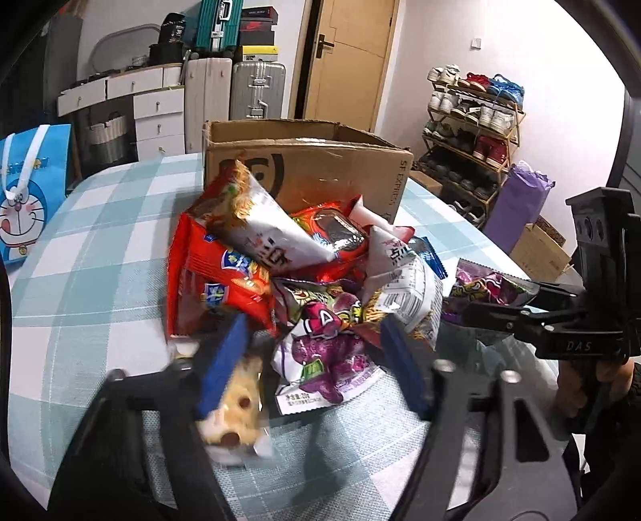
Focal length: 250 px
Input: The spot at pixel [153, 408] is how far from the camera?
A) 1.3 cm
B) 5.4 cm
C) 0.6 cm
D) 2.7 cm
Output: B
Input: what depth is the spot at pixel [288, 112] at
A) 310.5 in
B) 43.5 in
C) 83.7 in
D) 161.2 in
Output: C
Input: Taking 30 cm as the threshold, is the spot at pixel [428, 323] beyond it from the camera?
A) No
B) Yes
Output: A
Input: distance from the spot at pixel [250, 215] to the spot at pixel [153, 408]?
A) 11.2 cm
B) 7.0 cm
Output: A
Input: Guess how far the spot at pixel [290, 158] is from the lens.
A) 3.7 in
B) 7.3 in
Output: B
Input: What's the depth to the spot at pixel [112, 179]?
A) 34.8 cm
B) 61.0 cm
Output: A
